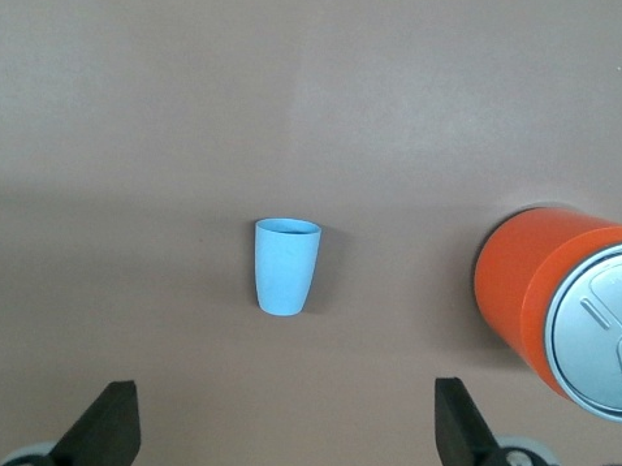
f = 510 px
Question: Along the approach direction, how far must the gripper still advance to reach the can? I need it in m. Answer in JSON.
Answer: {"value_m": 0.265}

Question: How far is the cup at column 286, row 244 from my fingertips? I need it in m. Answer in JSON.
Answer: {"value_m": 0.417}

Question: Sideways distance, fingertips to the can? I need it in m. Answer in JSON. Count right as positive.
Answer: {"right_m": 0.276}

